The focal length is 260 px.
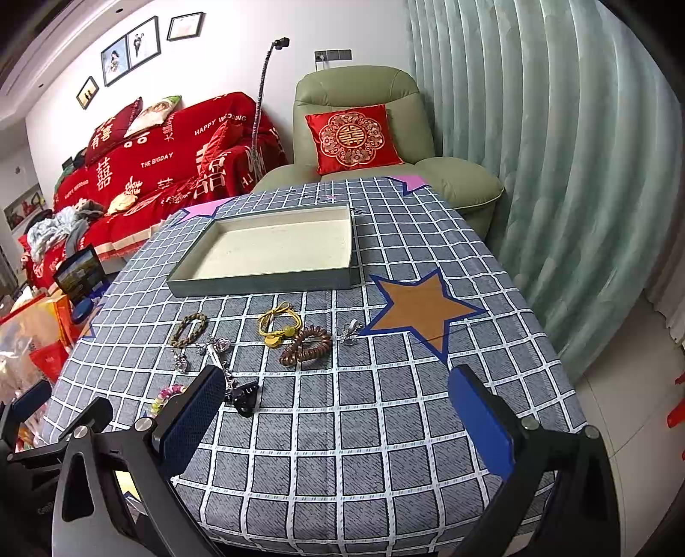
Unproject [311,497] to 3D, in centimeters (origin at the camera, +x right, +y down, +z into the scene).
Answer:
(-2.0, 16.6, 16.7)

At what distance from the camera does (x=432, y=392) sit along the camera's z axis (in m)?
0.229

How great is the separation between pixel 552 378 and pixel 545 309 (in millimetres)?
669

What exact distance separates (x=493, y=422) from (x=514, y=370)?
8.72 inches

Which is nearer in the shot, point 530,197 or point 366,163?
point 530,197

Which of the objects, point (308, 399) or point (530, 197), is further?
point (530, 197)

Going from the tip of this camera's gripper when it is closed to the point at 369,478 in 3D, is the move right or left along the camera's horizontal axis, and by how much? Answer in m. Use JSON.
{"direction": "right", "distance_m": 0.027}

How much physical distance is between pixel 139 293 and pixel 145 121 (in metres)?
1.801

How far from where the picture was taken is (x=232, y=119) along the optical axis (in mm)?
1347

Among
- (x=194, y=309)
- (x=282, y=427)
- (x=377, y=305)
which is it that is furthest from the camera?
(x=194, y=309)

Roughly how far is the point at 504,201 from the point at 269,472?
1092mm

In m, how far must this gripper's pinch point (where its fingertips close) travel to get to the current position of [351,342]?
0.158

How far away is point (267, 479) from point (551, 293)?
0.896 metres

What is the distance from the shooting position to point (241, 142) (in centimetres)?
124.1

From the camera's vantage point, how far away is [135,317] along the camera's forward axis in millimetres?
352

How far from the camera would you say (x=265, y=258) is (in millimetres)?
425

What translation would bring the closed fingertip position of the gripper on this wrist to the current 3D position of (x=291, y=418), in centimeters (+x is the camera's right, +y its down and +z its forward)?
(-4.2, 8.0, 9.5)

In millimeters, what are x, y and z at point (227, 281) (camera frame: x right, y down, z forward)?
(-151, -16, 347)

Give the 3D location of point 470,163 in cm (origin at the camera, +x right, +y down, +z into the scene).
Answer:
(57.5, -55.2, 91.9)

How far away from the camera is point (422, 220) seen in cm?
48.8

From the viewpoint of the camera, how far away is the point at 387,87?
3.691ft

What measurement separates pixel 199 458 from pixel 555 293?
37.46 inches

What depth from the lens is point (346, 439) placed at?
0.672ft

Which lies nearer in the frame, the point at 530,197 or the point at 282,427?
the point at 282,427

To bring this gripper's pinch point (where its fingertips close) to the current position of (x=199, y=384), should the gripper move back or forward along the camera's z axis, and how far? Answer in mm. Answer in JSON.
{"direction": "back", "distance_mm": 43}

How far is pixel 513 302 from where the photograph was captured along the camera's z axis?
0.971 feet

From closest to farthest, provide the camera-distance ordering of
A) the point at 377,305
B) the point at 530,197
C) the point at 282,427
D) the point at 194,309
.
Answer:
the point at 282,427 → the point at 377,305 → the point at 194,309 → the point at 530,197
